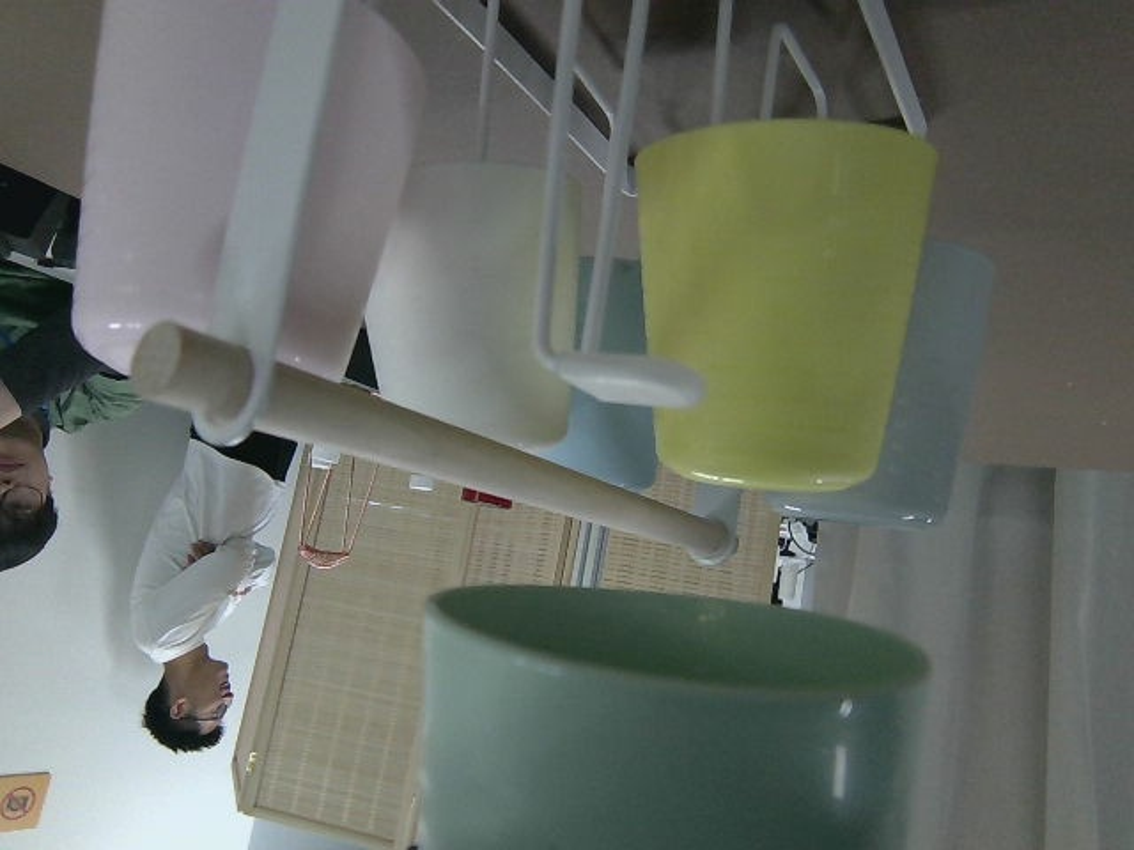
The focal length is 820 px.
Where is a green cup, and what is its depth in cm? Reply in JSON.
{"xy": [599, 718], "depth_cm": 10.2}
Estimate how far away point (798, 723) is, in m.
0.10
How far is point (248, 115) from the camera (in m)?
0.17
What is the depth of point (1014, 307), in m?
0.47
